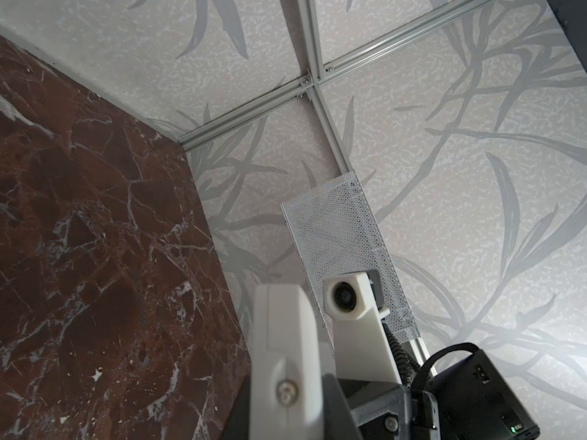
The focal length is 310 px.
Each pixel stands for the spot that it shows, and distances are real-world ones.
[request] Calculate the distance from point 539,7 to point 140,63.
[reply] 89.8 cm
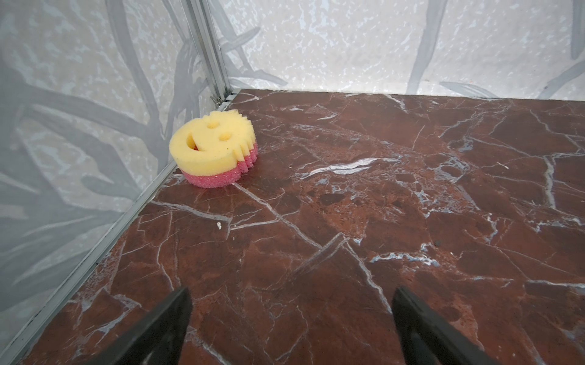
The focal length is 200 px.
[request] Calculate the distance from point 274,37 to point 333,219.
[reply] 34.3 cm
